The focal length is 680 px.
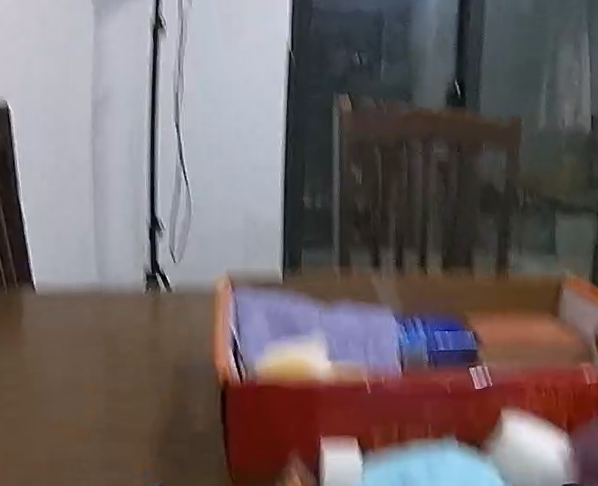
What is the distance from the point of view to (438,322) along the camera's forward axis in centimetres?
59.7

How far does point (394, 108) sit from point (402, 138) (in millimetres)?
65

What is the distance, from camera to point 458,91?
84.97 inches

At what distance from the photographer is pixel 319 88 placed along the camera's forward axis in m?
2.169

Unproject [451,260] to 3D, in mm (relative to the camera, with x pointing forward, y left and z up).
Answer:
(1626, -370, -40)

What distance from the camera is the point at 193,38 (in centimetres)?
196.2

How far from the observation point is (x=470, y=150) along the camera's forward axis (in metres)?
1.562

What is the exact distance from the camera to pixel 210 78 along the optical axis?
1992 mm

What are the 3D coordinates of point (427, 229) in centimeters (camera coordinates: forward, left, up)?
(156.7, -29.7, 3.3)

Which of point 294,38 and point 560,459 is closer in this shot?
point 560,459

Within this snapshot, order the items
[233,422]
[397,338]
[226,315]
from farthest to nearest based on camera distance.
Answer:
1. [397,338]
2. [226,315]
3. [233,422]

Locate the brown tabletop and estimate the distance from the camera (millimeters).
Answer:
(75, 439), 434 millimeters

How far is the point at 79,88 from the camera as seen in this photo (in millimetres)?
1832

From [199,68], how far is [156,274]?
24.53 inches

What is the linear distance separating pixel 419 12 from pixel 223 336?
1.937 meters

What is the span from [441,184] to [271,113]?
0.674 m

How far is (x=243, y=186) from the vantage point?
2.068 m

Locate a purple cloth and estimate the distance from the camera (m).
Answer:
[322, 323], 0.547 m

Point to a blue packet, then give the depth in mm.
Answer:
(438, 343), 558 mm

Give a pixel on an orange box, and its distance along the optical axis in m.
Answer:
[438, 410], 0.382 m

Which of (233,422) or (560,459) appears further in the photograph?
(233,422)
